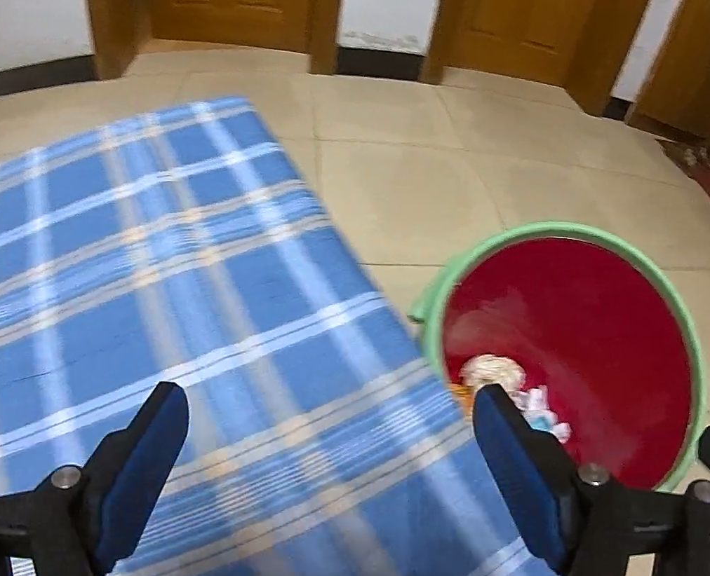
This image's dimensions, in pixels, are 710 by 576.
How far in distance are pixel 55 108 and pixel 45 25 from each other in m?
0.379

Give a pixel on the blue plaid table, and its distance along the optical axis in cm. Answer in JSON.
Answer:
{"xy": [94, 300], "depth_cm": 21.1}

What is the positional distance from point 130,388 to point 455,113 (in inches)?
61.94

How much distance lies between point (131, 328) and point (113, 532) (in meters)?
0.162

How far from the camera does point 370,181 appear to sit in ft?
3.848

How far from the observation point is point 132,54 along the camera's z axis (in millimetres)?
1510

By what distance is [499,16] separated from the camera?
5.186 ft

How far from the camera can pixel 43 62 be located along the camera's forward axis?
1261 millimetres

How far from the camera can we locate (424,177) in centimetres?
122.0

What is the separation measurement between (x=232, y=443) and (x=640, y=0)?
7.051 feet

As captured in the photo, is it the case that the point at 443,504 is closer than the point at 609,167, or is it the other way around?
the point at 443,504

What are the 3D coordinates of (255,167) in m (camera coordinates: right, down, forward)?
(-0.071, -0.086, 0.295)

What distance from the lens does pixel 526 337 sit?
44.8 cm

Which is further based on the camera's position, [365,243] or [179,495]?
[365,243]

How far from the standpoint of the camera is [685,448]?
22.7cm

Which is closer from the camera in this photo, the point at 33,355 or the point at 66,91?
the point at 33,355

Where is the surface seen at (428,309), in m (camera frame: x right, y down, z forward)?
(0.051, 0.015, 0.300)

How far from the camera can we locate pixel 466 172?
1.269 meters
